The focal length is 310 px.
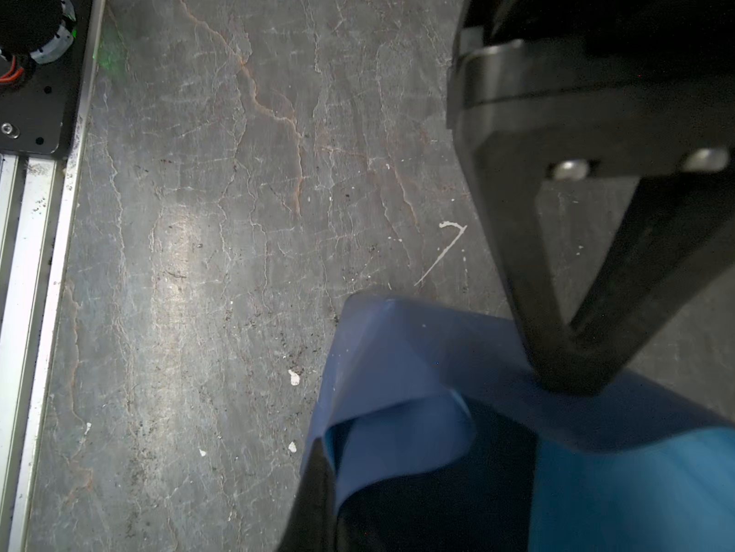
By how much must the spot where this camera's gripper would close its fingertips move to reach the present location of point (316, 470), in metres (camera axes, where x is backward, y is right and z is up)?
(0.017, -0.003, 0.005)

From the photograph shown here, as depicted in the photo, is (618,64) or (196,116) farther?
(196,116)

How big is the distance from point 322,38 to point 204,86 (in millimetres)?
113

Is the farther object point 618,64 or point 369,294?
point 369,294

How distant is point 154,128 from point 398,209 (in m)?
0.218

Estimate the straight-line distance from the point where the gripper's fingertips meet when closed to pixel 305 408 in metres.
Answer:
0.169

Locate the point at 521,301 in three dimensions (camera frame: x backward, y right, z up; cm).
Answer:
(-8.4, 3.9, -0.6)

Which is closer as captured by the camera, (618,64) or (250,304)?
(618,64)

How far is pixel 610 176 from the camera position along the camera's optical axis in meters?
0.062

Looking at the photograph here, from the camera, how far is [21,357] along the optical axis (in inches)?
8.39

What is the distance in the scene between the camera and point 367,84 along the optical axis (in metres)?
0.280

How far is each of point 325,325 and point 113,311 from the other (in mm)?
171

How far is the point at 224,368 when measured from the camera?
0.241 meters

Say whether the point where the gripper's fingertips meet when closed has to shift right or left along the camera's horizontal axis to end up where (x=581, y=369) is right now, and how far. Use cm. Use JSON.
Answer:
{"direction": "right", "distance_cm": 6.7}

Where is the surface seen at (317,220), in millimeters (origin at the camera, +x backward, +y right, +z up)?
(-263, -45, 45)

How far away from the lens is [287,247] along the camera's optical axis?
0.257 m

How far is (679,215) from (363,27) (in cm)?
30.3

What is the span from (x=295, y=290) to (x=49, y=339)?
7.71 inches

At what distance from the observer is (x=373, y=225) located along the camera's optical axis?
272mm

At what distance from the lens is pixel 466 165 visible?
6.9 cm

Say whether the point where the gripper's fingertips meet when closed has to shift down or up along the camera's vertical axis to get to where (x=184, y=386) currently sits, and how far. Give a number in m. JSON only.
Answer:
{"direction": "down", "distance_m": 0.032}

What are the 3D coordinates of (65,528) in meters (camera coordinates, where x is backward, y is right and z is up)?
(-0.211, -0.231, -0.180)

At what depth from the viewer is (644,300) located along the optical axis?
7.6 cm

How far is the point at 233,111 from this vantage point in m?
0.256

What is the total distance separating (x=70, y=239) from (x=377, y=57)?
30.0cm
